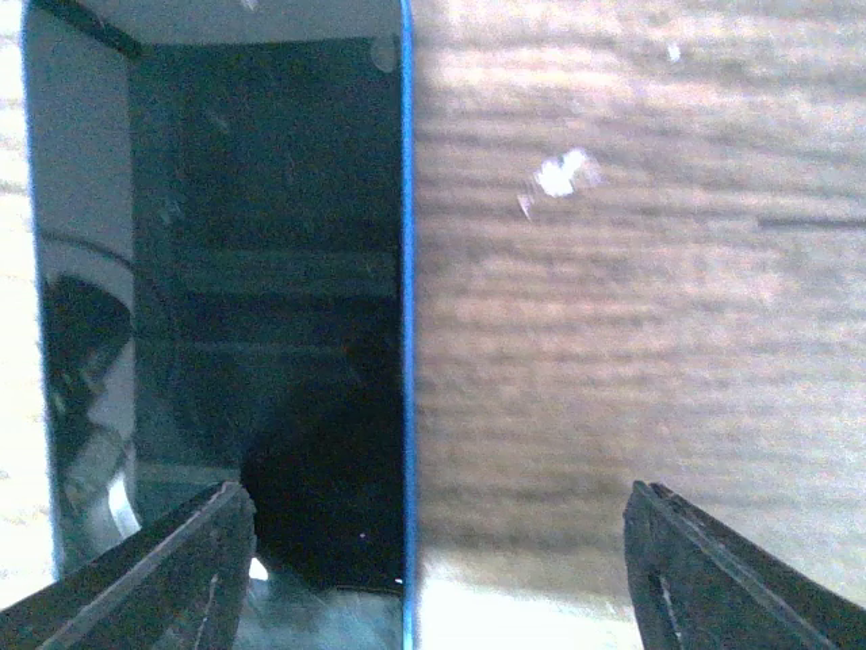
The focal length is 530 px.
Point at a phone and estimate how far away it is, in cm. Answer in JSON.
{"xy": [221, 142], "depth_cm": 9.5}
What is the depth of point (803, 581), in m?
0.061
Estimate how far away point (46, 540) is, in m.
0.110
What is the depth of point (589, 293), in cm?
10.0
